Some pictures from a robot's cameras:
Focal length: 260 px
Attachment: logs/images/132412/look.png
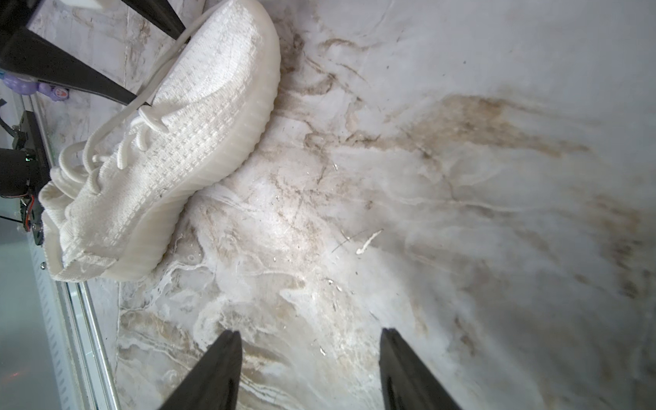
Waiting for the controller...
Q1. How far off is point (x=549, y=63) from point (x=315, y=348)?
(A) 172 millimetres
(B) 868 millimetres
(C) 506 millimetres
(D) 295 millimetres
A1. (A)

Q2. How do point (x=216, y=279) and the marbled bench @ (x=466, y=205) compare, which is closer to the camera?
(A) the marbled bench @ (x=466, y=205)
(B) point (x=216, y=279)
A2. (A)

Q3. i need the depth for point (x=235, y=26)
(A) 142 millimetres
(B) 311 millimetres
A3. (A)

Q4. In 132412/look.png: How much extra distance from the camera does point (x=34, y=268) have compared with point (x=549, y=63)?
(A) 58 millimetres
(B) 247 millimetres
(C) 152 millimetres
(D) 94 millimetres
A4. (B)

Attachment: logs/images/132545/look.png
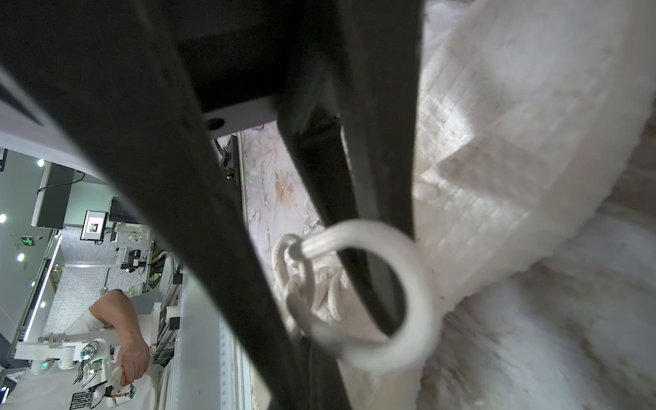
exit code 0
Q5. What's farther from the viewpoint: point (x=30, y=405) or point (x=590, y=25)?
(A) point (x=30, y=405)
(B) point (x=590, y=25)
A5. (A)

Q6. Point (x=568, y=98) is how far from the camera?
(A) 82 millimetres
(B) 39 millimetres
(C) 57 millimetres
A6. (A)

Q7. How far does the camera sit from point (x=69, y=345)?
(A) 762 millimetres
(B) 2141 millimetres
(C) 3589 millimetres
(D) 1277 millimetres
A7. (A)

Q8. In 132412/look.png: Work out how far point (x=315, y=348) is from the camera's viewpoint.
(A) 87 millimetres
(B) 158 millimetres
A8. (B)

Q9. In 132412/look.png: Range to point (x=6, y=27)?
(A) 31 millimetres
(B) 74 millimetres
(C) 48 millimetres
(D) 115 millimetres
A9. (D)

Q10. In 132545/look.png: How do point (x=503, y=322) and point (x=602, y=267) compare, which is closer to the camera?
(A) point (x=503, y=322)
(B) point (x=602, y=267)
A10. (B)

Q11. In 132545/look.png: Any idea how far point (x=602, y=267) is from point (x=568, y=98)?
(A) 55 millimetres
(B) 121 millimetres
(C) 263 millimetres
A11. (A)

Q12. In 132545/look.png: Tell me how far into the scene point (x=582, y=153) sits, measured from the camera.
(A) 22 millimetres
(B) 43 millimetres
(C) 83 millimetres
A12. (C)

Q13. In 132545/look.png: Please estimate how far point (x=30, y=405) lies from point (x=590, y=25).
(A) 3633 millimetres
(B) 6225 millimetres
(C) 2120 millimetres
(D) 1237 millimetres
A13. (D)

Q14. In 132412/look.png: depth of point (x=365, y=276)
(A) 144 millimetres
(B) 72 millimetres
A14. (A)

